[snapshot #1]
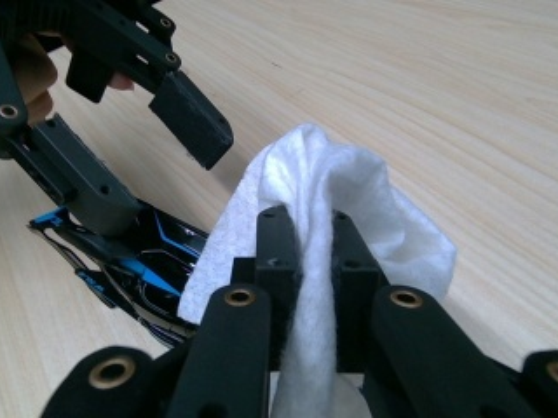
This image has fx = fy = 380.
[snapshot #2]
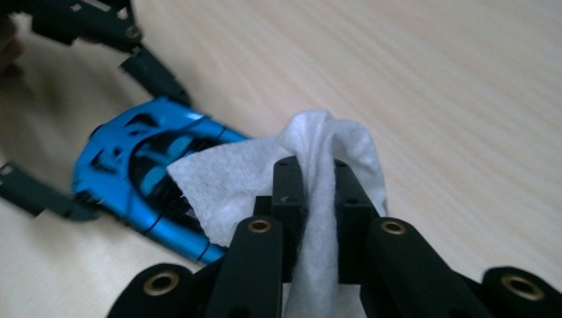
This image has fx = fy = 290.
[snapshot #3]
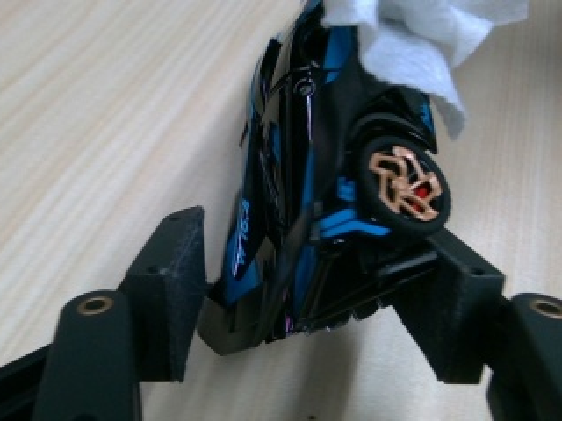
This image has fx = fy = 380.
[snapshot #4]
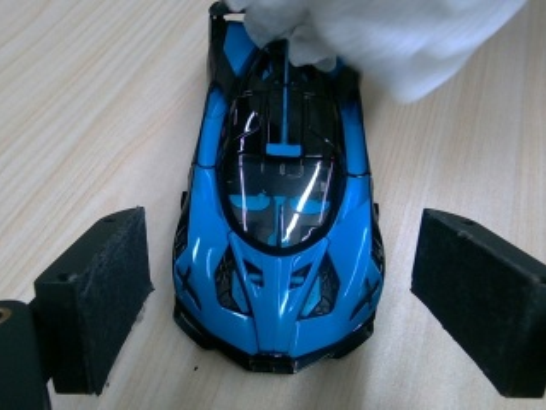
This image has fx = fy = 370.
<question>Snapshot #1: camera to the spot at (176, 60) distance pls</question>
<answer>0.163 m</answer>
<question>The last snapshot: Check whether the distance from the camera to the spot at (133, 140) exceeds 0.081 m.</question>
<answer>yes</answer>
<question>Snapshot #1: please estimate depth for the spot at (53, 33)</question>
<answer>0.163 m</answer>
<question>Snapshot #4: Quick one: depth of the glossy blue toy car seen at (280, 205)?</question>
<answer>0.125 m</answer>
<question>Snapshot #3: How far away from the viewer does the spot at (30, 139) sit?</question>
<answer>0.153 m</answer>
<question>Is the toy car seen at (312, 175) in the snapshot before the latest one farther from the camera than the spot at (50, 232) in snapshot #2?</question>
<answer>no</answer>
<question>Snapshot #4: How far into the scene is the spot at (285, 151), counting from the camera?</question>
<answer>0.129 m</answer>
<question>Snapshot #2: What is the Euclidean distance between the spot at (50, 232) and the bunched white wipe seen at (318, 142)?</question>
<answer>0.139 m</answer>
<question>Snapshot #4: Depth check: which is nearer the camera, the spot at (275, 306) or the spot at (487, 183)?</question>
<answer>the spot at (275, 306)</answer>
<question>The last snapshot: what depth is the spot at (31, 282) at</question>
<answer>0.131 m</answer>
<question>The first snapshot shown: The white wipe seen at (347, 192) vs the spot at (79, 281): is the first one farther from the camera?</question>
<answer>no</answer>
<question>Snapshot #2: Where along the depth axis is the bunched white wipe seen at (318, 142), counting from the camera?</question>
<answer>0.099 m</answer>
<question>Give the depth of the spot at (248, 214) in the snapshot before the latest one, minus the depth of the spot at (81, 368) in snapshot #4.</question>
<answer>0.042 m</answer>
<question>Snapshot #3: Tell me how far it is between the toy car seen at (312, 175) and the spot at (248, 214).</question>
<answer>0.031 m</answer>
